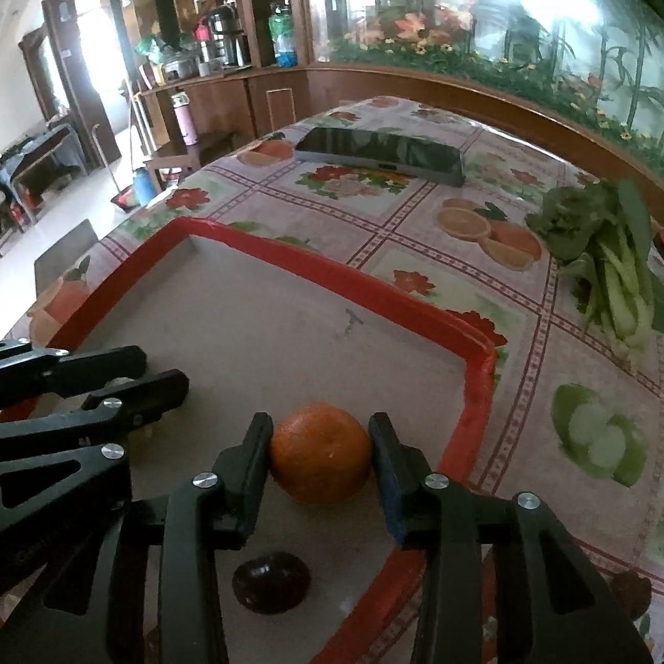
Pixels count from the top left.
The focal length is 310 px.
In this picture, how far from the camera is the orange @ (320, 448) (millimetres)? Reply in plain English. The orange @ (320, 448) appears at a camera distance of 92 mm.
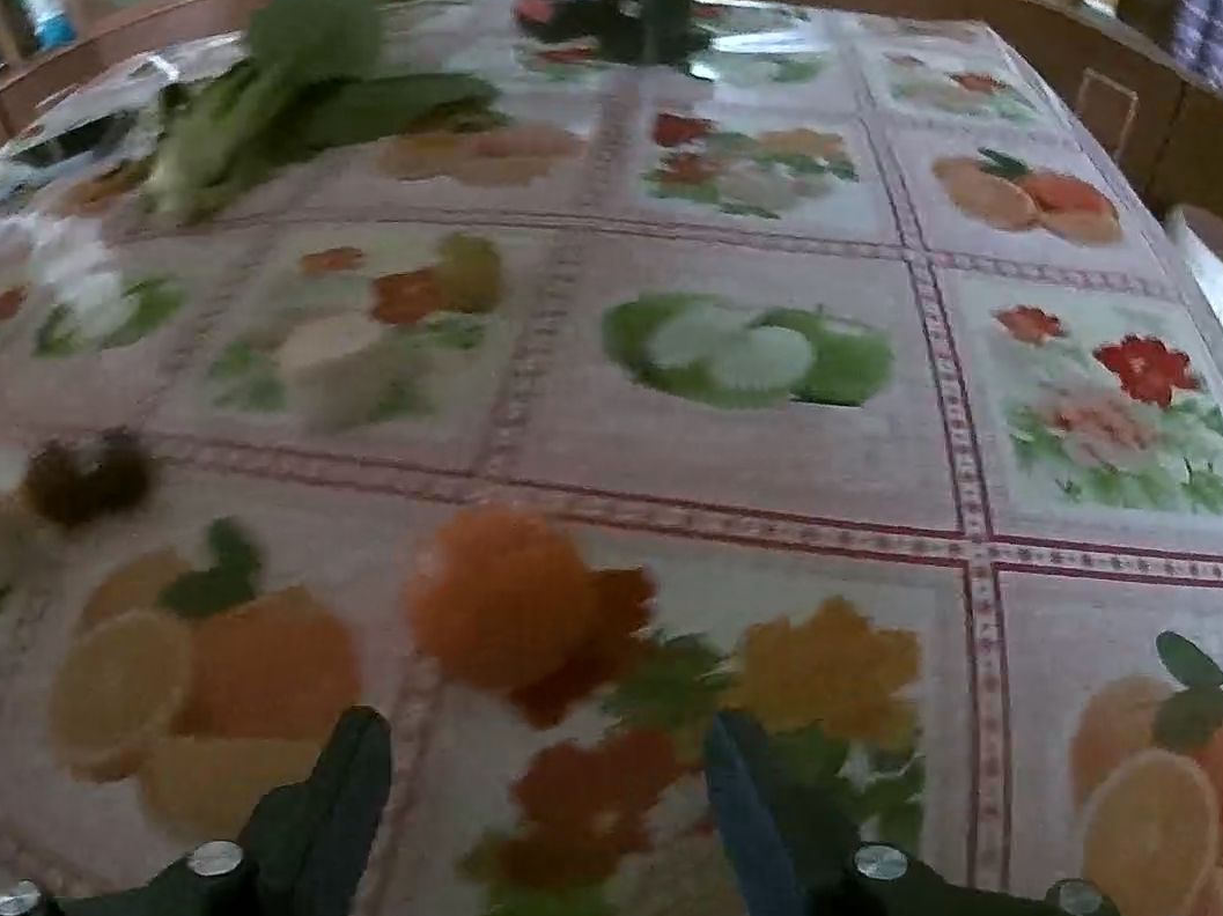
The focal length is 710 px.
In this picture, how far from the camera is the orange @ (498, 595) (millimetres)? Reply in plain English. The orange @ (498, 595) appears at a camera distance of 125 mm.
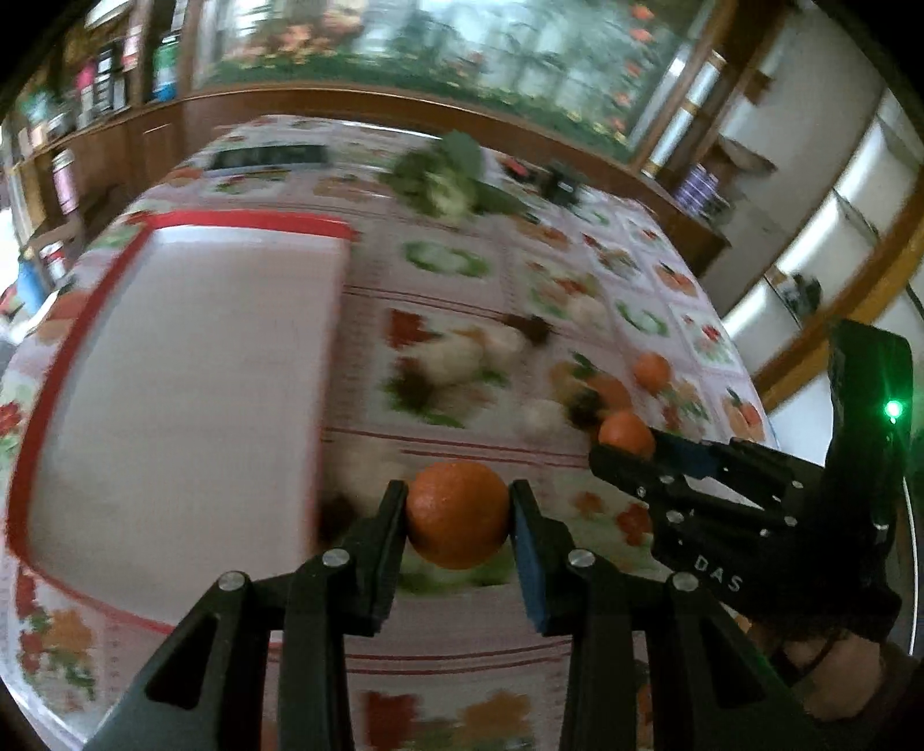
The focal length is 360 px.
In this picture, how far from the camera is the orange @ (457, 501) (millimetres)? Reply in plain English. The orange @ (457, 501) appears at a camera distance of 99 mm.
